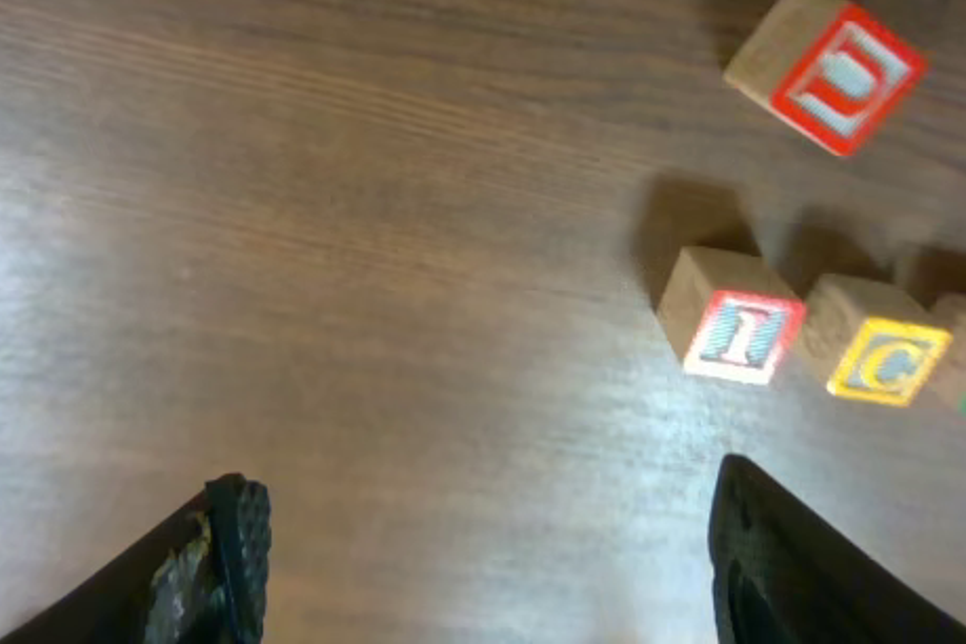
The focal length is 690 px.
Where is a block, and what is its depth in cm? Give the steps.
Location: (823, 66)
Edge pixels: (764, 21), (885, 116)
Size in the image = sqrt((885 - 764)^2 + (116 - 21)^2) = 154 px
True size: about 4.1 cm
Depth = focal length * true size / size in the image = 690 * 4.1 / 154 = 18.4 cm
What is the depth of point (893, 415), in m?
0.265
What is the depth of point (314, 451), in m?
0.264
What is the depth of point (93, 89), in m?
0.196
